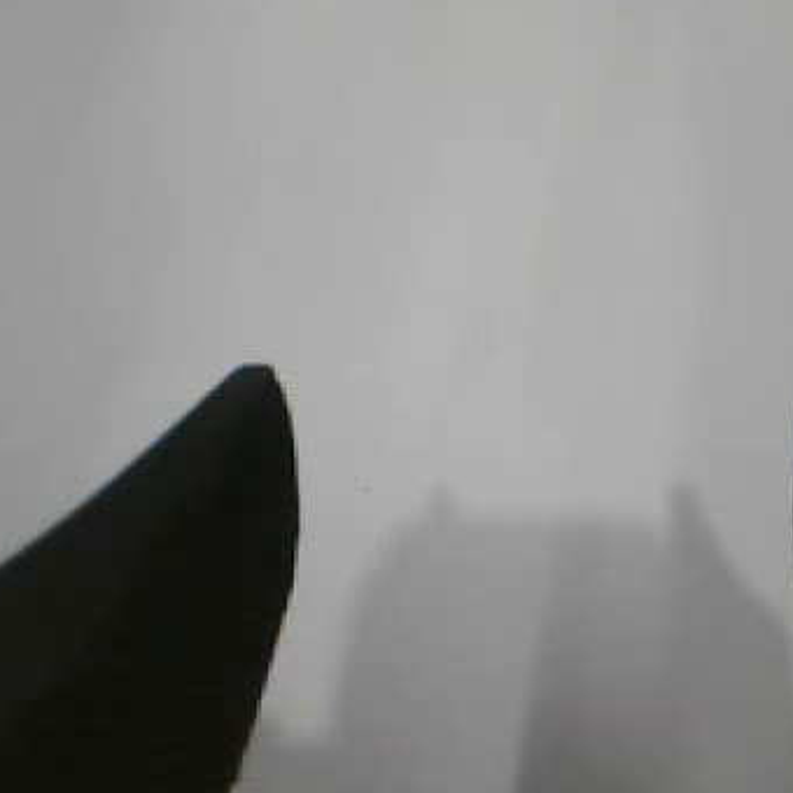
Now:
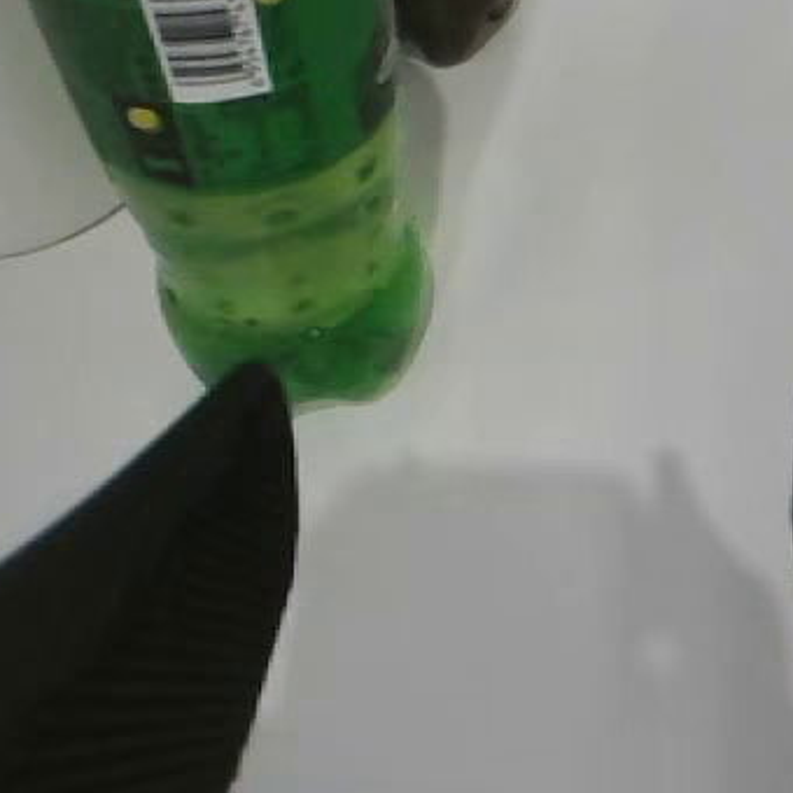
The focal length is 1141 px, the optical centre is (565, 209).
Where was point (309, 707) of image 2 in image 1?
[489, 19]
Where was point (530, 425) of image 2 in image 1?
out of view
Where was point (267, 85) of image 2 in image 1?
out of view
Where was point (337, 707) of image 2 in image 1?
[504, 18]
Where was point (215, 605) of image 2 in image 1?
on the gripper
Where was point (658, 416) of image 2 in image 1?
out of view
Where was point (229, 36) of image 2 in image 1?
out of view
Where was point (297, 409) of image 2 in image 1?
out of view
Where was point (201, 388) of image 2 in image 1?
out of view
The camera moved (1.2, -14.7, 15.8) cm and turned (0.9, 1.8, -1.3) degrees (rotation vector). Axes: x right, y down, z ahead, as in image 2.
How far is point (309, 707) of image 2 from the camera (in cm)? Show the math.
Match in image 1: (489, 19)
Lens distortion: small
Without the rotation = (489, 19) rotated by (-0.9, -1.8, 1.3) degrees = (457, 35)
Shift in y = 35 - 707 = -672 px
Pixels from centre = 35 - 209 = -174 px
Depth = (focal length × move down - pixels from centre × move ahead) / shift = (1141 × (-14.7) - (-174) × 15.8) / (-672) = (-16772.7 - (-2749.2)) / (-672) = -14023.5 / (-672) = 20.9 cm
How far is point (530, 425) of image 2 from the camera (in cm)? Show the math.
Match in image 1: out of view, so can't triangulate
Depth by eye ≈ 24.6 cm
